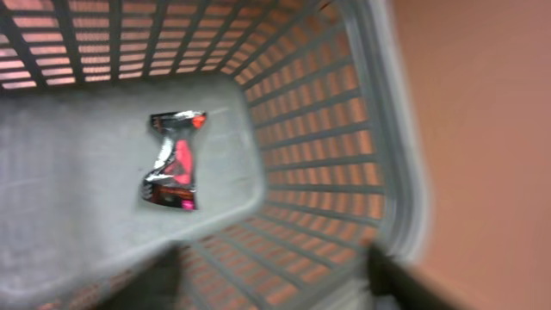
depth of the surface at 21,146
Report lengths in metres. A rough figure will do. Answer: About 0.31 metres
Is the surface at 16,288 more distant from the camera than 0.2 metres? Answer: Yes
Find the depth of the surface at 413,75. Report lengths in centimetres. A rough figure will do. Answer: About 55 centimetres
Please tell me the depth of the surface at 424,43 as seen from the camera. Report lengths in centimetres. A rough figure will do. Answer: About 53 centimetres
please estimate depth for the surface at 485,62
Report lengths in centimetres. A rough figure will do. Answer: About 45 centimetres
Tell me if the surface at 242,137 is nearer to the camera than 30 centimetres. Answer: No
